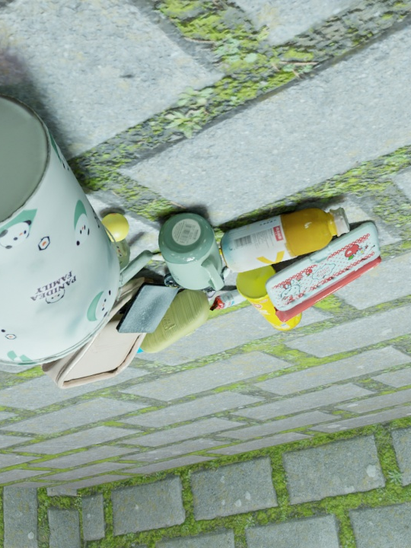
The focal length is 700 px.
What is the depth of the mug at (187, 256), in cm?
102.0
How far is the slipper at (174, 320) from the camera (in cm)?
131.1
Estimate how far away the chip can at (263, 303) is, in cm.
127.1
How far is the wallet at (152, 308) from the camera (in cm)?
120.2
